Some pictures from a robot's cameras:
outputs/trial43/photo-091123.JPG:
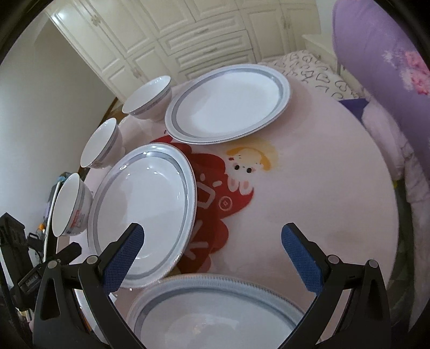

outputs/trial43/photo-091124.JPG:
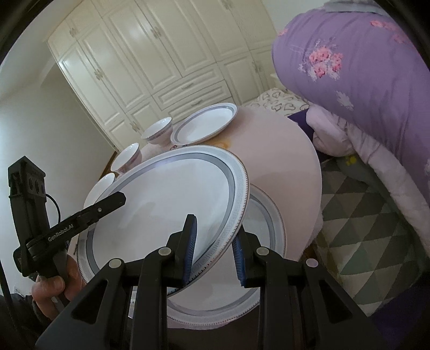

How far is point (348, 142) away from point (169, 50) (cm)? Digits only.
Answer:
170.1
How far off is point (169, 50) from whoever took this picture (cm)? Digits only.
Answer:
126.7
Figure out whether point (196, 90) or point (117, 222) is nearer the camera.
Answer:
point (117, 222)
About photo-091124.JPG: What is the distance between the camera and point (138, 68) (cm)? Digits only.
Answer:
134.9
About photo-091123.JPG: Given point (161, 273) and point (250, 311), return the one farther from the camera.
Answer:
point (161, 273)
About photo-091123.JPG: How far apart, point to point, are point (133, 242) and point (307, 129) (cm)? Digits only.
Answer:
21.4
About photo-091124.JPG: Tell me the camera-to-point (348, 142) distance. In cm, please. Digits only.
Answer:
36.7
